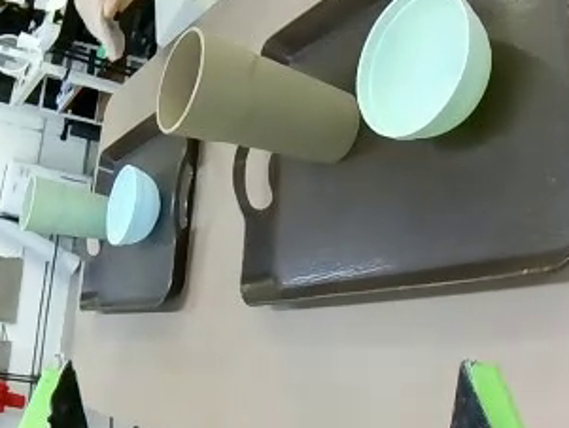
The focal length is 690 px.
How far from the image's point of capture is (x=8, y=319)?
3891 mm

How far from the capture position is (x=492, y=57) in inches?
19.73

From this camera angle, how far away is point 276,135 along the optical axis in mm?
570

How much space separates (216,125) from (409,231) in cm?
18.5

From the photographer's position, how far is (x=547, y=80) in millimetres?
453

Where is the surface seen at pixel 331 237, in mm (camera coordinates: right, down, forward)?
(46, 23, 672)

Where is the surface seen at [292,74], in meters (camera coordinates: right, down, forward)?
(0.007, -0.117, 0.571)

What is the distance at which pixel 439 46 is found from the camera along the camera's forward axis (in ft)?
1.664

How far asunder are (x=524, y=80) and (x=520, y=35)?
38 millimetres

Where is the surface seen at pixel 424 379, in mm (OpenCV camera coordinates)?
(113, 132, 535)

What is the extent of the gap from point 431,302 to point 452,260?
0.135 feet

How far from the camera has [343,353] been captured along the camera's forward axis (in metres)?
0.644

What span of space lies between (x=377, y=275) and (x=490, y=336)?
0.463 feet

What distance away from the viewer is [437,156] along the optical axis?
554 mm

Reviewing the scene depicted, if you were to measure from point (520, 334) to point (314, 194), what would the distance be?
0.303 meters

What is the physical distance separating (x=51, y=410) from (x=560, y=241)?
1.232ft

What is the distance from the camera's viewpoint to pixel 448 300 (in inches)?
20.35

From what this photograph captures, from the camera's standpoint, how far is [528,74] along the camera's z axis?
18.51 inches
